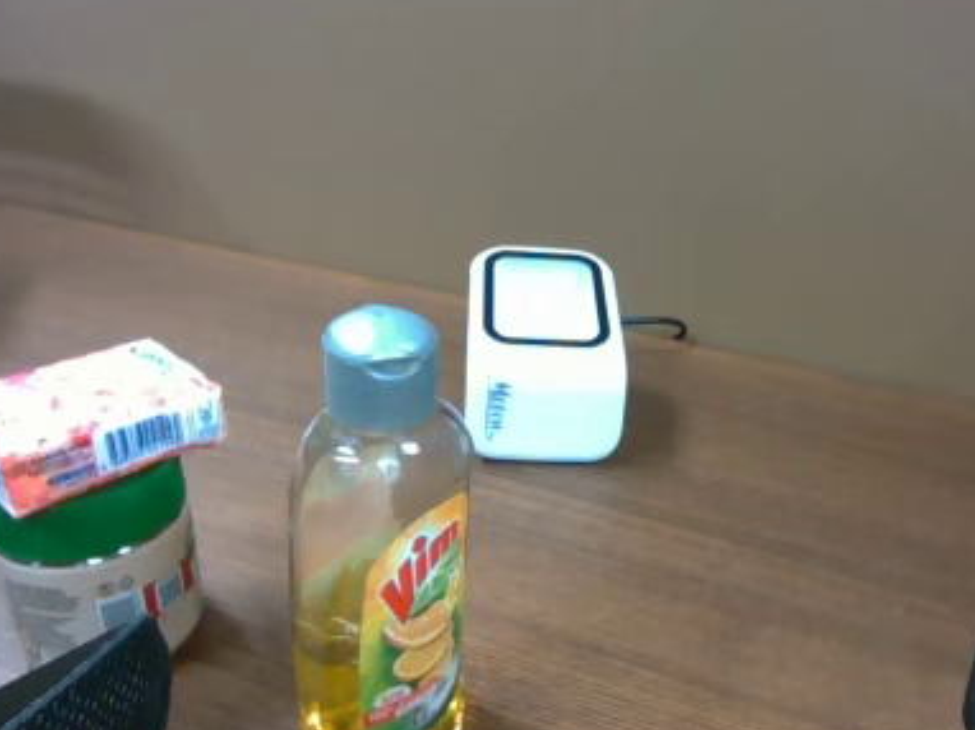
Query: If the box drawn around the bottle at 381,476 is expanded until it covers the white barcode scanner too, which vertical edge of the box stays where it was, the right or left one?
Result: left
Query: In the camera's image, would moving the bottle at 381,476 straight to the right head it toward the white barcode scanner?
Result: yes
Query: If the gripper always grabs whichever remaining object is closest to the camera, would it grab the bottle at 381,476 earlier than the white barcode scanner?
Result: yes
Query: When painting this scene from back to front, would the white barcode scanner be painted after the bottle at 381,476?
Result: no
